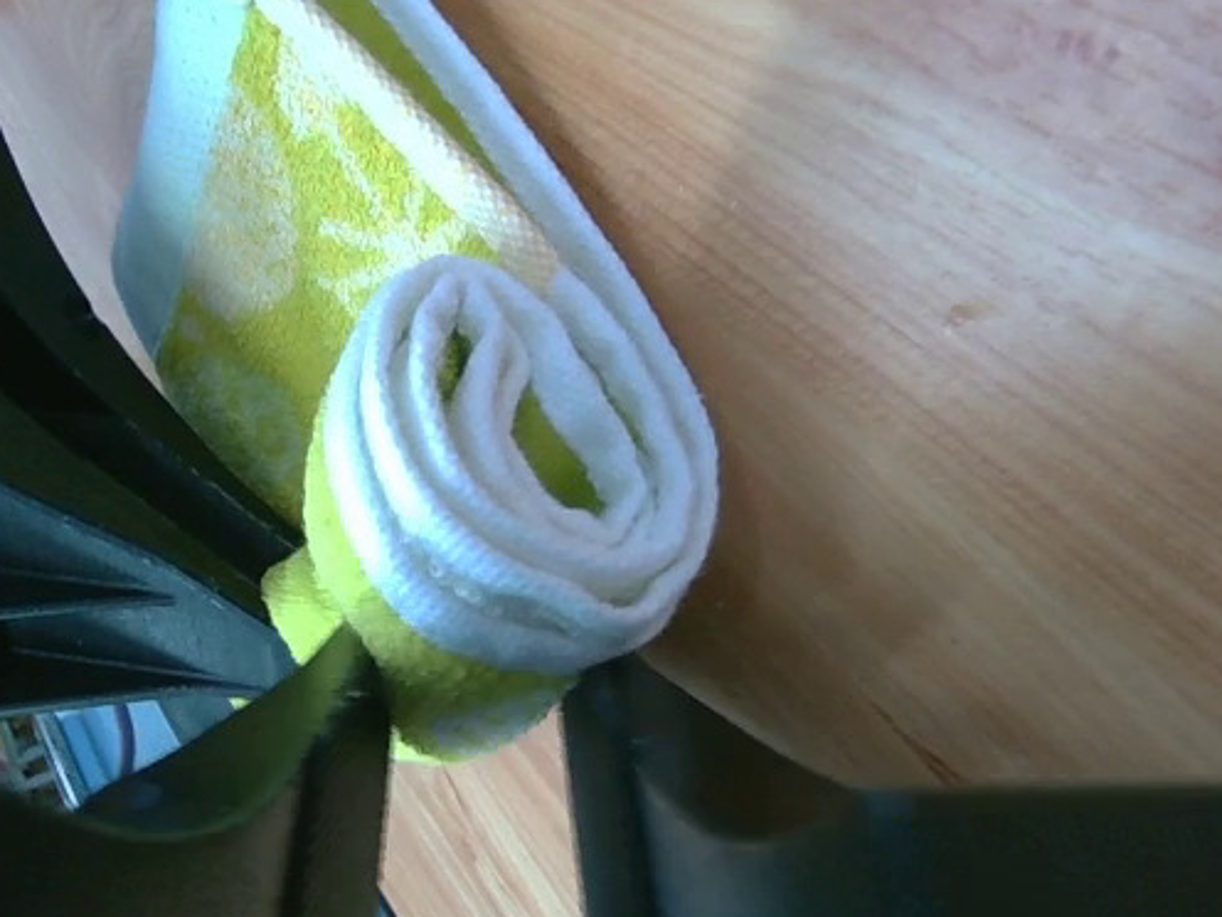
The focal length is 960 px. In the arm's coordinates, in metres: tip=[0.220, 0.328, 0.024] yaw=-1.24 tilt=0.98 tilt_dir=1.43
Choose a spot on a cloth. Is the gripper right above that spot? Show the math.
Cloth: at (380, 301)
Going straight down, the gripper lands at: (549, 593)
Offset right in the picture ≈ 0.007 m (as if seen from straight overhead; perspective puts the point's pixel left of the landing spot)
Offset up in the picture ≈ 0.056 m
Picture right, in the arm's axes = (cos(yaw), sin(yaw)) = (cos(-1.24), sin(-1.24)) = (0.325, -0.946)
Picture up, in the arm's axes = (-sin(yaw), cos(yaw)) = (0.946, 0.325)
Move = offset right * picture right + offset up * picture up = 0.007 * (0.325, -0.946) + 0.056 * (0.946, 0.325) = (0.055, 0.012) m
Target = tip + move = (0.220, 0.328) + (0.055, 0.012) = (0.275, 0.340) m
Distance to move = sqrt(0.055^2 + 0.012^2) = 0.056 m
Lined up (within 0.02 m)? 0.056 >= 0.02, so no
